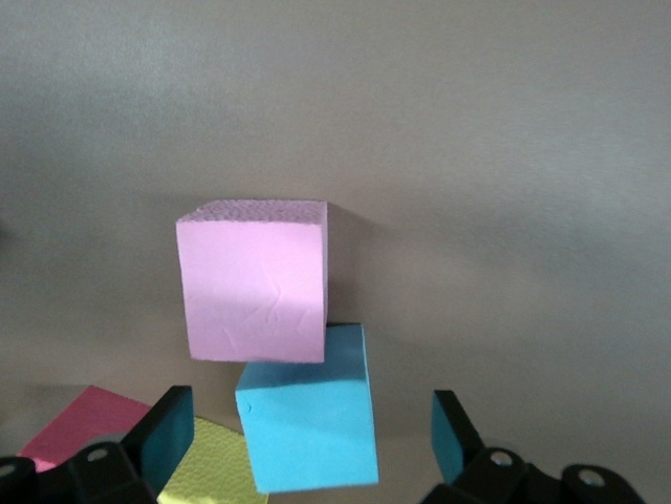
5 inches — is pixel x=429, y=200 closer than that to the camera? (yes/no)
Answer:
no
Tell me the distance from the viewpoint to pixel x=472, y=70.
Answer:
7.9 inches
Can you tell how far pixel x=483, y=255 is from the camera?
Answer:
8.9 inches
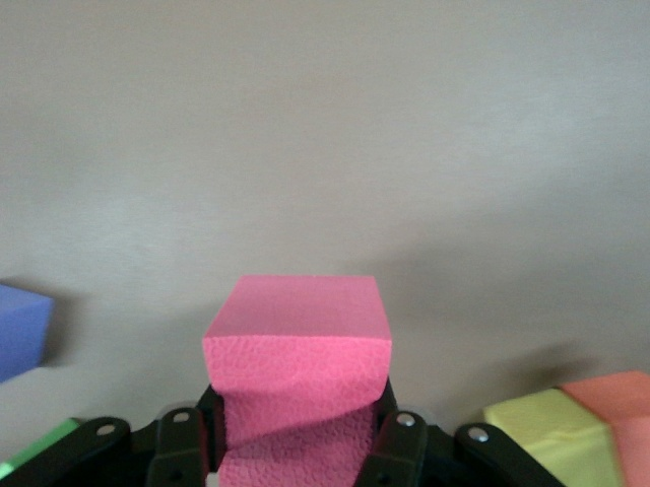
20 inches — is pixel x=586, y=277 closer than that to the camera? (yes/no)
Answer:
yes
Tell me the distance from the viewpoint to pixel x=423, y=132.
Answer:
11.6 inches
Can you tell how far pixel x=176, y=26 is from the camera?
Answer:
11.6 inches
